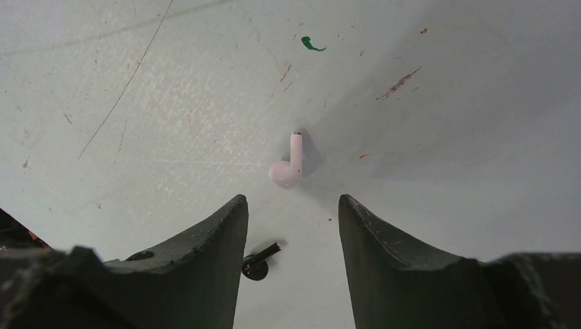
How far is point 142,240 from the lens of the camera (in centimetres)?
21.3

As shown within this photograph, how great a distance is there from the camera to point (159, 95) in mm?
168

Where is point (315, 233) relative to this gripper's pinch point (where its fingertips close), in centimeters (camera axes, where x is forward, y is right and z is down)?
(3.3, 1.5, 2.4)

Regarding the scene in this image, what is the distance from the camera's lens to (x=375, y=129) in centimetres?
15.2

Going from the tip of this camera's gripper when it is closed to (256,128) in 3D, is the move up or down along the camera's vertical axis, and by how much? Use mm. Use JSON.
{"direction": "up", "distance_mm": 38}

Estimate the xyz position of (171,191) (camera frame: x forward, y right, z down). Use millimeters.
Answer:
(191, -79, 17)

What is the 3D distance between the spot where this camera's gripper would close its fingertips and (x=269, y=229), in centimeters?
4.7

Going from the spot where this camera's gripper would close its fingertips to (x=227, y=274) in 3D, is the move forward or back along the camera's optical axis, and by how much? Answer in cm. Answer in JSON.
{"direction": "back", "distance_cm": 4.4}

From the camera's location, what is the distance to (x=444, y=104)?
0.141m

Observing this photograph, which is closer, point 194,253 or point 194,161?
point 194,253

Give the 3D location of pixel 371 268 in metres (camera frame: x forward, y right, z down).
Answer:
(0.084, 0.022, 0.030)

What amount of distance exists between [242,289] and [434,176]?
0.491 ft

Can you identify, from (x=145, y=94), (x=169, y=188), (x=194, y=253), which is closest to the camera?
(x=194, y=253)

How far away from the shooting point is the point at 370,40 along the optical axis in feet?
0.451

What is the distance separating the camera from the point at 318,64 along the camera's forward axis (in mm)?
145

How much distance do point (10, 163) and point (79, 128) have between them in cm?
7.3

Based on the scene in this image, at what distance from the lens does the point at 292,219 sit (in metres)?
0.182

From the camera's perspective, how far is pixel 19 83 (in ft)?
0.598

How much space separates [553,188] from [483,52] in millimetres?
79

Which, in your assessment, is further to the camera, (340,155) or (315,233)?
(315,233)

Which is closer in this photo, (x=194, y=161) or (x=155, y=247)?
(x=155, y=247)

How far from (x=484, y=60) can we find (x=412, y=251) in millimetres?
105

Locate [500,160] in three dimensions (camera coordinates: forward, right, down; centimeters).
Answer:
(14.6, 10.4, -0.2)

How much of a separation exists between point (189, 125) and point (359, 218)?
115 mm

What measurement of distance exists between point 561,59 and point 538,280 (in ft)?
0.468

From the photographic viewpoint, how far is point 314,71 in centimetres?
14.7

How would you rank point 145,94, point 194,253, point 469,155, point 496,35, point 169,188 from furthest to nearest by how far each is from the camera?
1. point 169,188
2. point 145,94
3. point 469,155
4. point 496,35
5. point 194,253
